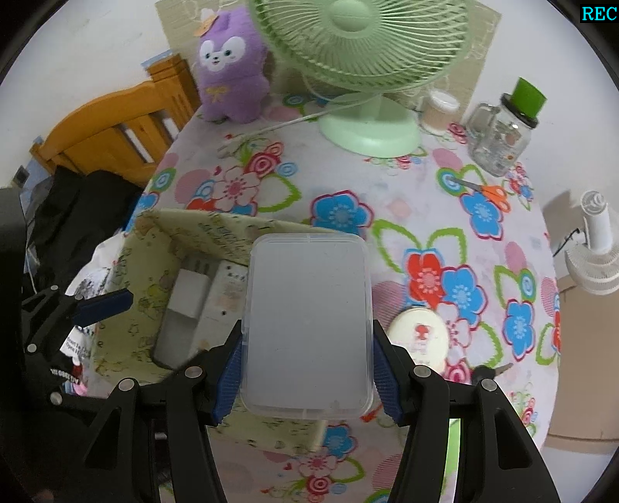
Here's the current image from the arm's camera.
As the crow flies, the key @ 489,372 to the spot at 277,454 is 257 mm.
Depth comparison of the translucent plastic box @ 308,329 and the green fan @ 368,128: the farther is the green fan.
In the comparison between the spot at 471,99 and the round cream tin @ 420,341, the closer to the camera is the round cream tin @ 420,341.
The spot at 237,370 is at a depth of 90 mm.
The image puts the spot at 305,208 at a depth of 285 mm.
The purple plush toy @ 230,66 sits 261 mm from the camera.
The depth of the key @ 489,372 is 199 mm.
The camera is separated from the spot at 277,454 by 188 mm.
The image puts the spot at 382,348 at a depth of 88 mm.
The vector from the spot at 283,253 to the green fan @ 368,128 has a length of 307 mm.
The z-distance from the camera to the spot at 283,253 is 105 mm.
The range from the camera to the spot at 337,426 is 198 mm.
